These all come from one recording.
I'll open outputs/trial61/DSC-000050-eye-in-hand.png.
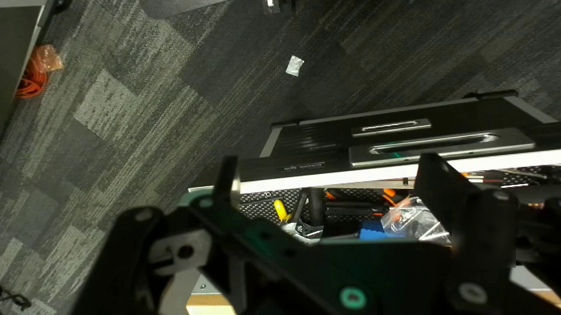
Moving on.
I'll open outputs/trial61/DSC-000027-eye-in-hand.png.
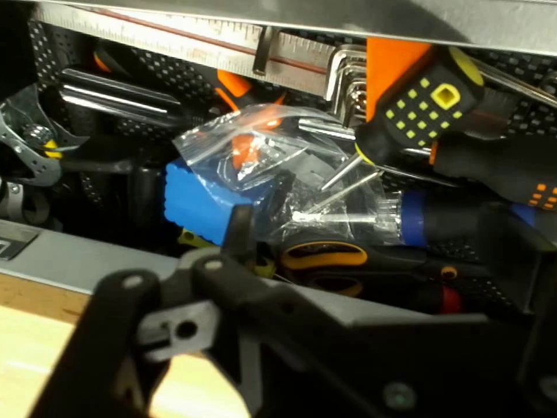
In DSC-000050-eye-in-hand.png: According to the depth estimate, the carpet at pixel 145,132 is 1.41 meters from the camera.
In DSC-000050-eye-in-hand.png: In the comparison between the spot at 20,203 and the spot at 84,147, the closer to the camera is the spot at 84,147.
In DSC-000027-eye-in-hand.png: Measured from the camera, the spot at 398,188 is 0.25 meters away.
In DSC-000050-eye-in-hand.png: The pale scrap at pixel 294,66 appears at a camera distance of 1.16 meters.
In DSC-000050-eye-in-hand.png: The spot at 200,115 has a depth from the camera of 1.32 meters.
